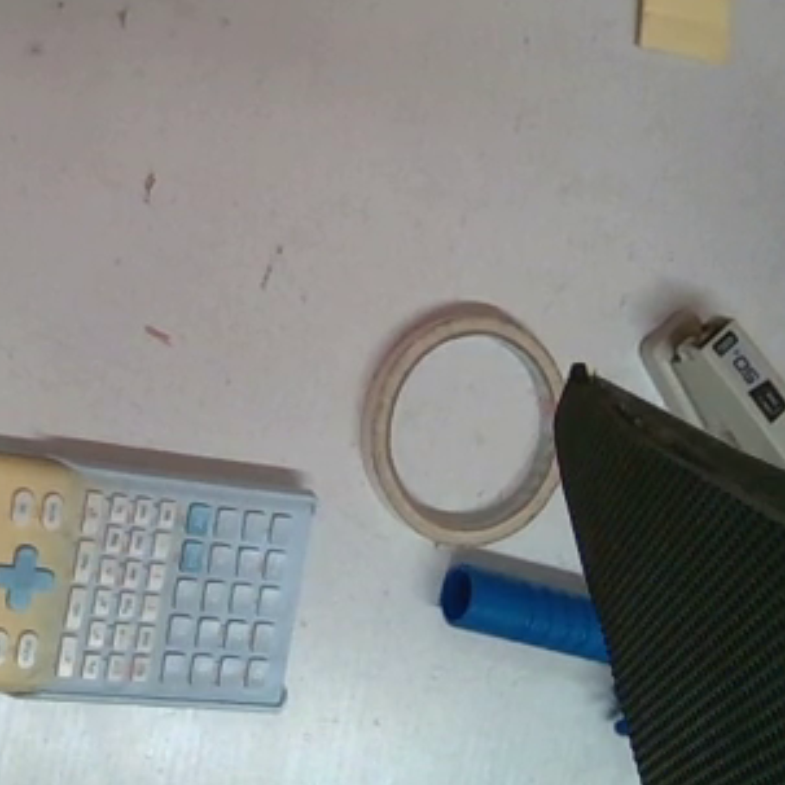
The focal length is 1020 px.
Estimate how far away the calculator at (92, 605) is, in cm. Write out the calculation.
Physical span: about 7.8 cm
Opposite edges: (81, 698), (109, 469)
Span in pixels = sqrt((109 - 81)^2 + (698 - 469)^2) = 231 px
Distance = focal length * physical span / span in pixels = 1020 * 7.8 / 231 = 34.4 cm
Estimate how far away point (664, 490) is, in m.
0.112
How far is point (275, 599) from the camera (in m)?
0.370
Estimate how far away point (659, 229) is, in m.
0.454
